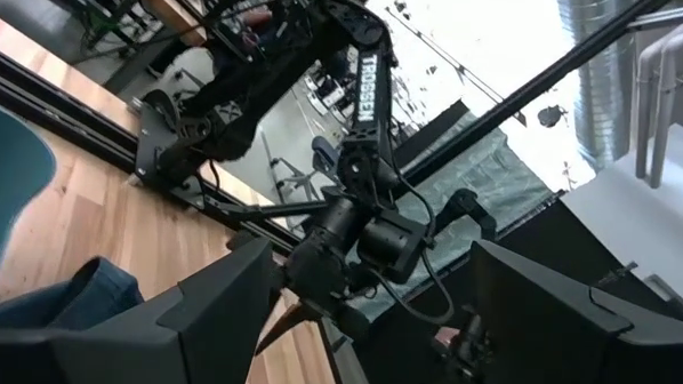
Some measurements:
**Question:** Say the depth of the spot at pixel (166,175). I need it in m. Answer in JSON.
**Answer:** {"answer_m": 0.59}

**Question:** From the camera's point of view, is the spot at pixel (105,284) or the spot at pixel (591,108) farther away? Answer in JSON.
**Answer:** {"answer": "spot at pixel (591,108)"}

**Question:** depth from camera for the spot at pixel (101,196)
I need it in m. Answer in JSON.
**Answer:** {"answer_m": 0.49}

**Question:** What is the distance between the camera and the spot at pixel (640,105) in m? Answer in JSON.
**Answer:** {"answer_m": 2.64}

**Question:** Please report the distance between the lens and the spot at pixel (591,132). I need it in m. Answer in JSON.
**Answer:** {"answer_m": 3.53}

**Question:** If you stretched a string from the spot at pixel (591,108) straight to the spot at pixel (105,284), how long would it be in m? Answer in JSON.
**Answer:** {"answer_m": 4.06}

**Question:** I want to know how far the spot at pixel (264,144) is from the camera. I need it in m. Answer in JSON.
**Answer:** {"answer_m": 3.90}

